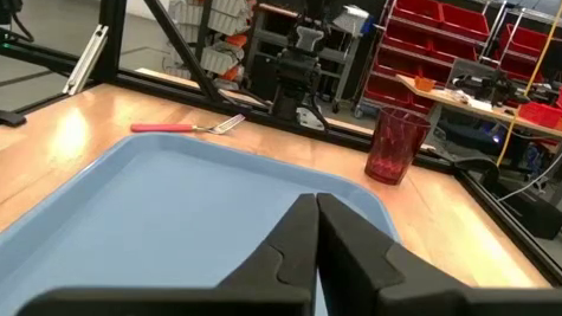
What's the distance from my viewpoint to the surface at (x=95, y=105)? I need it in cm.

approx. 60.7 centimeters

What is the depth value of the surface at (x=198, y=49)? I need it in cm.

approx. 251.3 centimeters

Which of these is closer to the viewer: the surface at (x=37, y=284) or the surface at (x=139, y=189)?

the surface at (x=37, y=284)

Depth of the surface at (x=154, y=44) minus depth of the surface at (x=227, y=255)? I need it in cm.

approx. 341.3 centimeters

distance camera the surface at (x=530, y=98)
I need it in cm.

approx. 268.8 centimeters

Compute the norm of the vector from the surface at (x=530, y=98) to the surface at (x=95, y=105). I need it in cm.

approx. 294.4 centimeters

